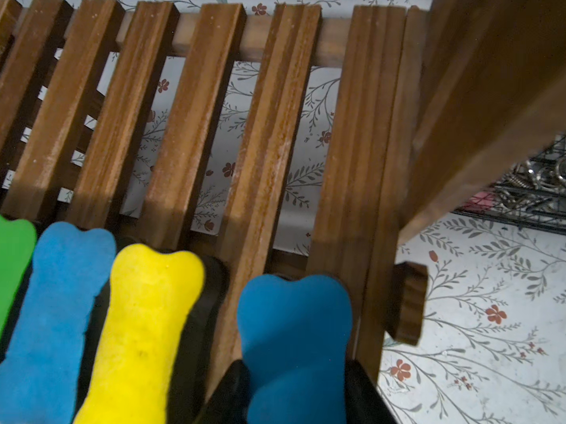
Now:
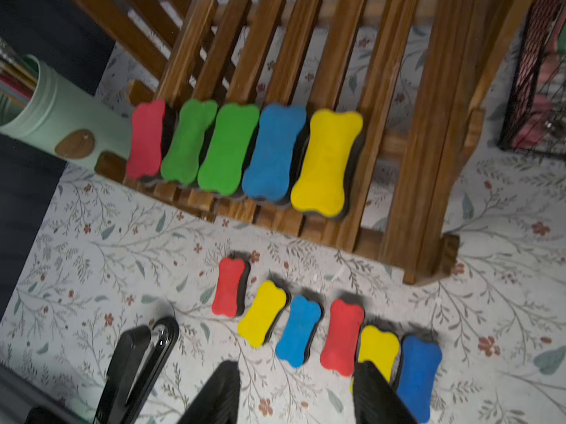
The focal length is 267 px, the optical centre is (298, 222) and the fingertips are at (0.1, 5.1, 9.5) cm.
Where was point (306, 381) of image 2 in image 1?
out of view
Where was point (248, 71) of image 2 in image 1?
[52, 134]
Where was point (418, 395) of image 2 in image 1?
out of view
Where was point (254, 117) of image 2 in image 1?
[26, 246]
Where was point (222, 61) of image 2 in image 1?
[12, 110]
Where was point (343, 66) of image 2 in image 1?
[202, 140]
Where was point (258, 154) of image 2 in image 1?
[24, 332]
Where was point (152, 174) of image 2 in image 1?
out of view
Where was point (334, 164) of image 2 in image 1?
[151, 365]
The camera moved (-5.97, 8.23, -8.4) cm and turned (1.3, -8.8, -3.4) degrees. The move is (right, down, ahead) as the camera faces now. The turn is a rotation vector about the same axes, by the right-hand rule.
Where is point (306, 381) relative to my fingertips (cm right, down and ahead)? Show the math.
Match in image 1: out of view, so can't triangulate
Depth ≈ 31.0 cm
Right of the camera ≈ 0.9 cm
Down from the camera ≈ 17.3 cm
Offset = (right, down, depth) - fingertips = (0.9, 17.3, 31.0) - (0.1, 5.1, 9.5) = (0.8, 12.2, 21.5) cm
Between the fingers? no
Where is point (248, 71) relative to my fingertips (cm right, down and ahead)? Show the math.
Match in image 1: (52, 134)
Lens distortion: small
Corrected for the turn = (52, 134) rotated by (-1.3, 8.8, 3.4) degrees = (125, 139)
Parallax in x = 125 - 248 = -123 px
Pixels from centre = 125 - 298 = -173 px
Depth = (focal length * move right - pixels from centre * move ahead) / parallax = (267 * (-5.97) - (-173) * (-8.4)) / (-123) = (-1593.99 - 1453.2) / (-123) = -3047.19 / (-123) = 24.8 cm
Right of the camera ≈ -4.6 cm
Down from the camera ≈ -13.2 cm
Offset = (right, down, depth) - fingertips = (-4.6, -13.2, 24.8) - (0.1, 5.1, 9.5) = (-4.7, -18.3, 15.3) cm
Between the fingers? no
